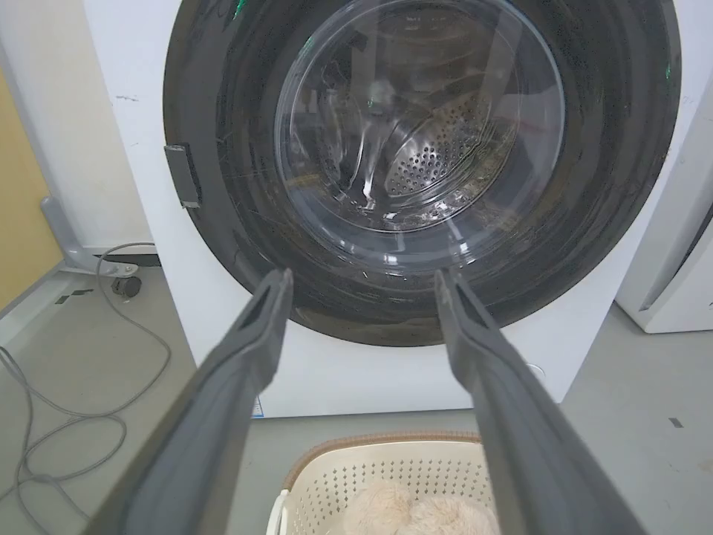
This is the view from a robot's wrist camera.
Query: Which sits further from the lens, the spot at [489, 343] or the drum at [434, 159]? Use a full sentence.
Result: In this photo, of the drum at [434, 159] and the spot at [489, 343], the more distant one is the drum at [434, 159].
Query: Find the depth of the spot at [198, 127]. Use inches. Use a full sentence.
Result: In this image, the depth of the spot at [198, 127] is roughly 13.3 inches.
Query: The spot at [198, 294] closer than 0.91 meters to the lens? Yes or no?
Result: Yes
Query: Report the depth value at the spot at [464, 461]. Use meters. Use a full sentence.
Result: Seen from the camera, the spot at [464, 461] lies at a depth of 0.474 meters.
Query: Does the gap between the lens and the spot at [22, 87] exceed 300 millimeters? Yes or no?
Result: Yes
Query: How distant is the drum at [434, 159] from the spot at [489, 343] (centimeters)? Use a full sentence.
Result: Between the spot at [489, 343] and the drum at [434, 159], the distance is 40.4 centimeters.
